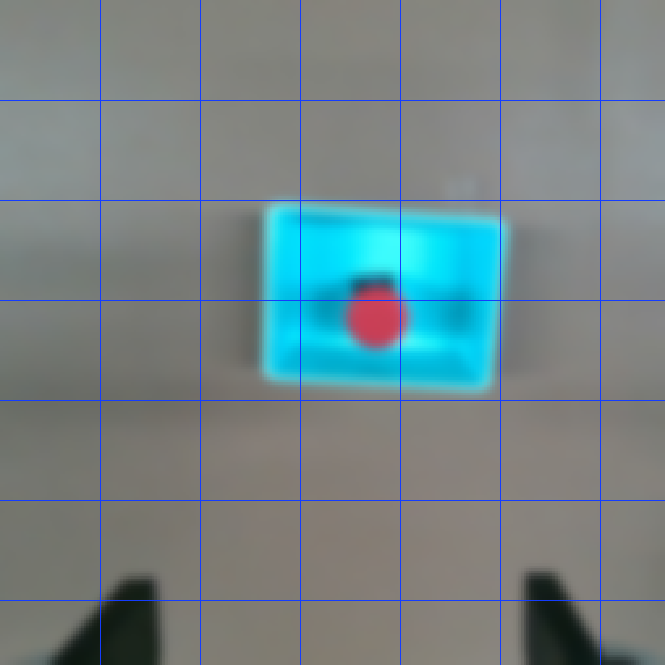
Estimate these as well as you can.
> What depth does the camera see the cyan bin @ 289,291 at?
43.5 cm
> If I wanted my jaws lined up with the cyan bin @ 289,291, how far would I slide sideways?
5.6 cm to the left
